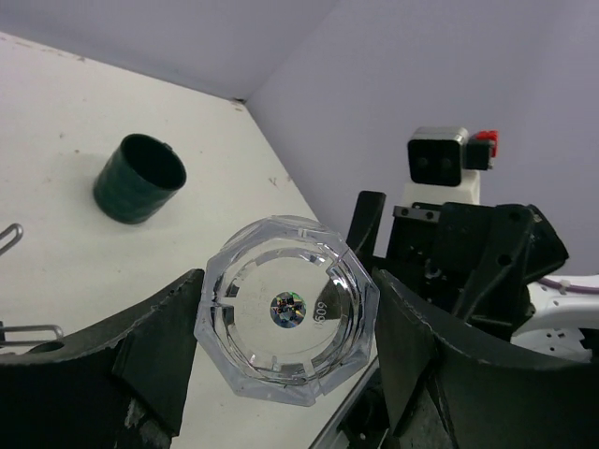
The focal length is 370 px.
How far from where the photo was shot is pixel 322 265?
0.13 meters

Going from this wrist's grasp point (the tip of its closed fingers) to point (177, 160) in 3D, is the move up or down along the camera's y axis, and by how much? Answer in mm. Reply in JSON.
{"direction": "up", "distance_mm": 114}

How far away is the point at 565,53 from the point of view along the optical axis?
694 mm

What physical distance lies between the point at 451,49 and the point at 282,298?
84.5 centimetres

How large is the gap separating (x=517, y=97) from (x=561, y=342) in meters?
0.50

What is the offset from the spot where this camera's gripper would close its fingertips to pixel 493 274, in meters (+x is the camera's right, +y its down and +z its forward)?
(0.119, 0.003, 0.066)

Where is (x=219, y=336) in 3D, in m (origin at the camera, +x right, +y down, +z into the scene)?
(-0.030, 0.038, 0.126)

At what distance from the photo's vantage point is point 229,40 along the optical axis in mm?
804

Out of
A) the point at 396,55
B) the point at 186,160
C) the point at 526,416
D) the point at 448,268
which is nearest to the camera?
the point at 526,416

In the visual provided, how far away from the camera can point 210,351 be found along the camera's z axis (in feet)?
0.41

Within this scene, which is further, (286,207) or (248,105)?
(248,105)

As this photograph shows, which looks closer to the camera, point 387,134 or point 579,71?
point 579,71

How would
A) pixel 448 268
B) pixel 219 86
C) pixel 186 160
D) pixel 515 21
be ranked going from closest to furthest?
pixel 448 268 < pixel 186 160 < pixel 515 21 < pixel 219 86

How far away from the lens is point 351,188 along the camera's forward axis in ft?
3.03

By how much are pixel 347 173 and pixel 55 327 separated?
718 millimetres

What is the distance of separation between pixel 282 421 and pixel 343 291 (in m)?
0.42

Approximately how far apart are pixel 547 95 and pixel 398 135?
0.30m

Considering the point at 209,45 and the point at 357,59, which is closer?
the point at 209,45

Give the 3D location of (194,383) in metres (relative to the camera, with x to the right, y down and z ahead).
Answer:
(-0.128, 0.179, 0.418)

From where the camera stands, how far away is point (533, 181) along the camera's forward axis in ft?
2.43

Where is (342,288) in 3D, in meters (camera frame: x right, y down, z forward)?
(0.013, 0.022, 0.129)

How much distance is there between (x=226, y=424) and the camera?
419 millimetres

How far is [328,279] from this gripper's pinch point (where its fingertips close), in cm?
2.6

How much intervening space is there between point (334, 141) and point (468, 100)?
1.054 ft

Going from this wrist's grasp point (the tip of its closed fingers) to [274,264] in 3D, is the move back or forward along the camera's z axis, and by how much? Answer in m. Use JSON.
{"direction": "back", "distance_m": 0.019}

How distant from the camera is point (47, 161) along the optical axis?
43.8 cm

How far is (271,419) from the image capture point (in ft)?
1.54
